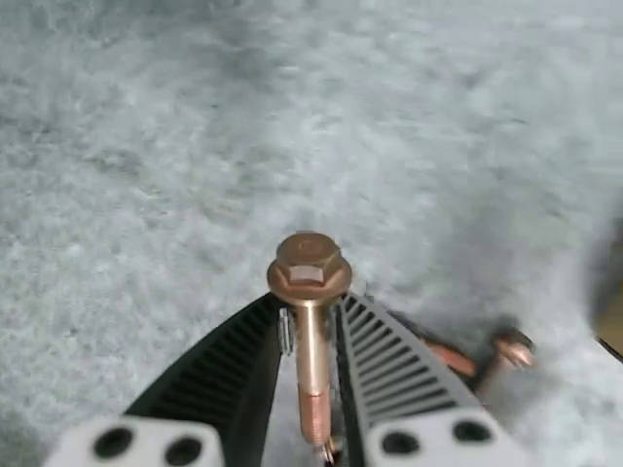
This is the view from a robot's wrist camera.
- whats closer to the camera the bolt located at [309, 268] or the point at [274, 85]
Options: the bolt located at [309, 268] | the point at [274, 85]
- the bolt located at [309, 268]
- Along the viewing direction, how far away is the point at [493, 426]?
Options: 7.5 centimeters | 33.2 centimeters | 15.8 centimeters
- 7.5 centimeters
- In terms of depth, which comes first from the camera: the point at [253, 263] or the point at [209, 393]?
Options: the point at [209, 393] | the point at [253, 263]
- the point at [209, 393]
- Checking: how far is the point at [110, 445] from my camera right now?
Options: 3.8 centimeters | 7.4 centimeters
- 7.4 centimeters
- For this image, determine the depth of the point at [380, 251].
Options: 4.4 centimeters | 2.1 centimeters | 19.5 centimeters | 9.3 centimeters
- 19.5 centimeters
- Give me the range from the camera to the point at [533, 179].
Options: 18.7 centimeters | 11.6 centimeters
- 18.7 centimeters
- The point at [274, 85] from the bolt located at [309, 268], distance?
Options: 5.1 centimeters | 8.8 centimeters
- 8.8 centimeters
